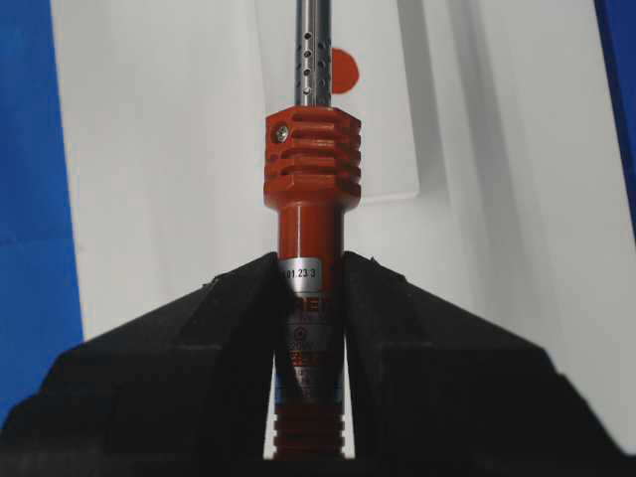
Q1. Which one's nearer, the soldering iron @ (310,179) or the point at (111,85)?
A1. That's the soldering iron @ (310,179).

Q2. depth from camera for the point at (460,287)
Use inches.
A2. Roughly 10.1 inches from the viewpoint.

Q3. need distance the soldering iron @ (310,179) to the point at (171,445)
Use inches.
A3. Best guess: 3.6 inches.

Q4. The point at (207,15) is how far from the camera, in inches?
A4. Roughly 10.7 inches from the viewpoint.

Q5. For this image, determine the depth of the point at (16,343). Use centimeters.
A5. The camera is 26.6 centimeters from the point at (16,343).

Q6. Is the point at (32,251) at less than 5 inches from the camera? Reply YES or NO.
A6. NO.

